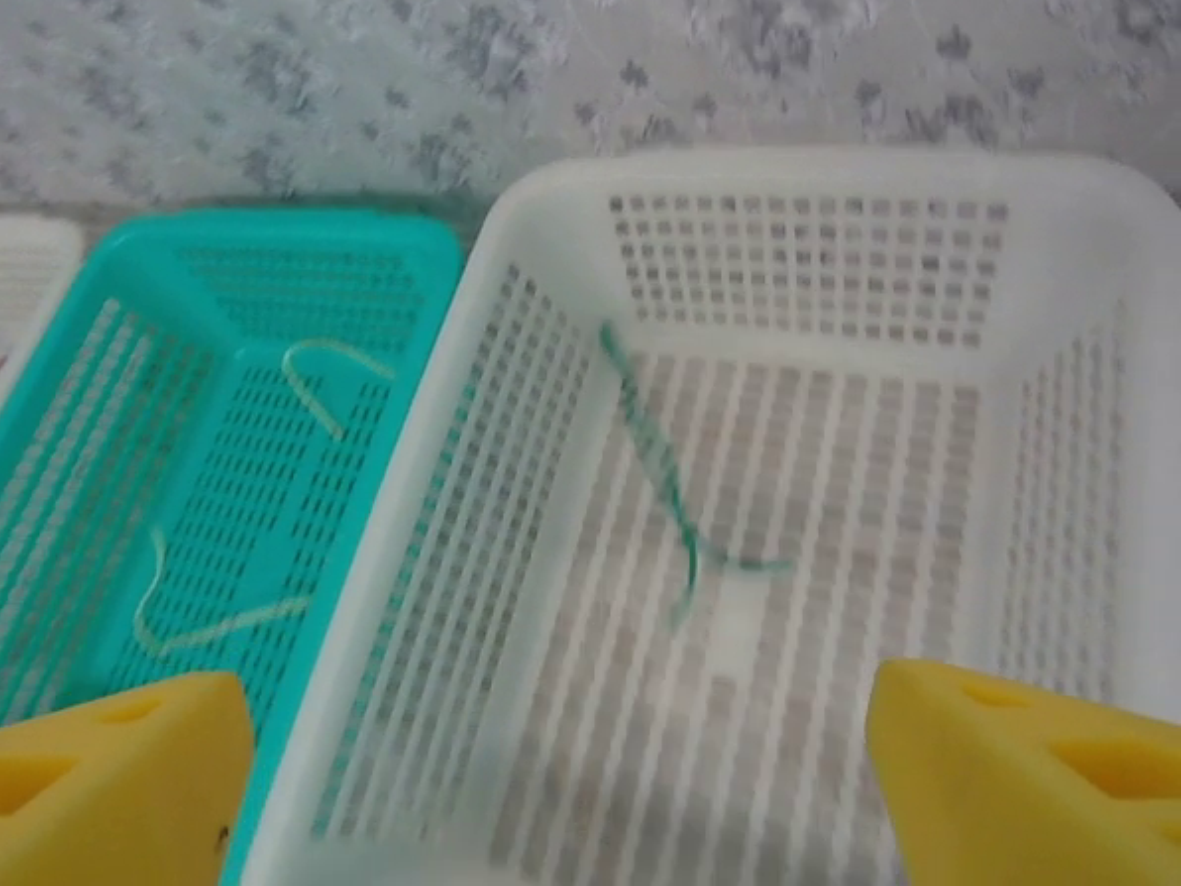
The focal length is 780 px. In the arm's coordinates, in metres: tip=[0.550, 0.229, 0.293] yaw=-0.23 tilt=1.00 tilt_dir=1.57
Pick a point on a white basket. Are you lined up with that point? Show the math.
White basket: at (910, 379)
Spot straight below the gripper: (778, 800)
Offset right in the image: about 0.088 m
Offset up in the image: about 0.174 m
Image right, in the arm's axes = (cos(yaw), sin(yaw)) = (cos(-0.23), sin(-0.23)) = (0.974, -0.228)
Image up, in the arm's axes = (-sin(yaw), cos(yaw)) = (0.228, 0.974)
Move = offset right * image right + offset up * image up = 0.088 * (0.974, -0.228) + 0.174 * (0.228, 0.974) = (0.125, 0.149) m
Target = tip + move = (0.550, 0.229) + (0.125, 0.149) = (0.675, 0.378) m
Length of the move = sqrt(0.125^2 + 0.149^2) = 0.194 m
Lined up (within 0.02 m)? 0.194 >= 0.02, so no
